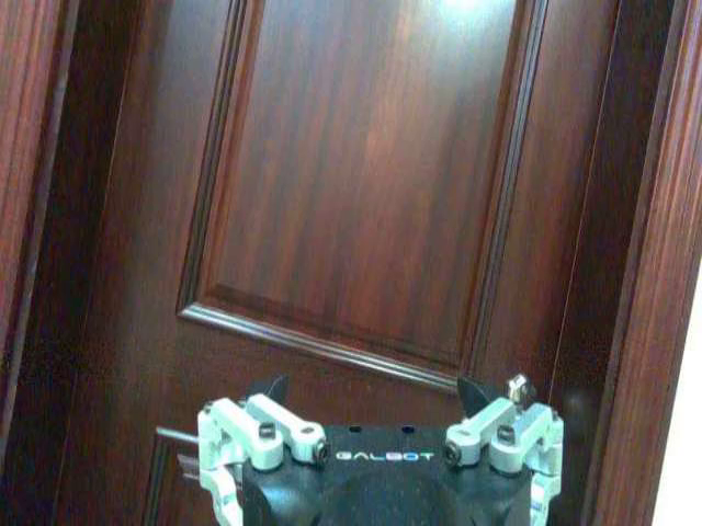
<question>How much distance separates the camera from point [33, 115]? In inches, please.</question>
<answer>Approx. 14.1 inches</answer>
<question>please estimate depth for point [136, 467]
In inches, please.</question>
<answer>Approx. 18.4 inches</answer>
<question>Ranking point [66, 121] and point [534, 375] by distance from the camera, which comes out farther?</question>
<answer>Point [534, 375]</answer>
<question>What's the distance from my viewpoint to point [360, 183]? In inches, please.</question>
<answer>Approx. 19.5 inches</answer>
<question>How much is the distance from point [33, 115] to point [329, 296]? In inches, please.</question>
<answer>Approx. 13.8 inches</answer>
<question>Measure how far point [360, 183] and point [534, 375] are from each other. In inches, please.</question>
<answer>Approx. 12.9 inches</answer>
